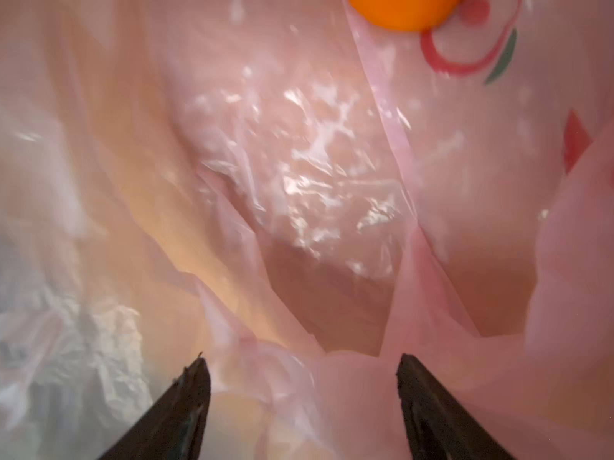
In this image, which is closer: point (491, 294) or point (81, 437)?
Answer: point (491, 294)
In this image, which is closer: point (504, 212) or point (233, 156)?
Answer: point (504, 212)
So how far is point (262, 185) from point (312, 156)? [m] Number only.
Answer: 0.036
